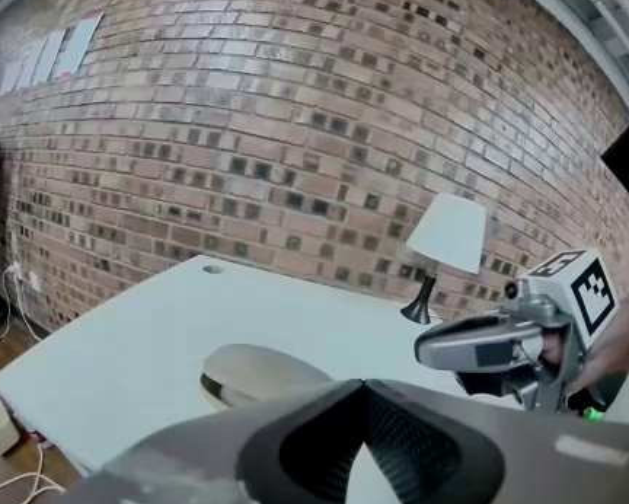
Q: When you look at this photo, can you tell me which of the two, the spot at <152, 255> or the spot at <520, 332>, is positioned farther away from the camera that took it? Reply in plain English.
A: For the spot at <152, 255> versus the spot at <520, 332>, the deeper object is the spot at <152, 255>.
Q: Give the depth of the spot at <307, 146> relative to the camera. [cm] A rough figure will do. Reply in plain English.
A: Looking through the camera, the spot at <307, 146> is about 61 cm away.
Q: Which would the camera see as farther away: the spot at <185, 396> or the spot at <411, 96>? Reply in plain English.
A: Measured from the camera, the farther of the spot at <185, 396> and the spot at <411, 96> is the spot at <411, 96>.
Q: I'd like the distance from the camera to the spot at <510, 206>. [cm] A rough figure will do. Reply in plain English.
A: Seen from the camera, the spot at <510, 206> lies at a depth of 60 cm.
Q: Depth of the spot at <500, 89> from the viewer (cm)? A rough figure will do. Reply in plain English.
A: Along the camera's viewing axis, the spot at <500, 89> is 52 cm out.
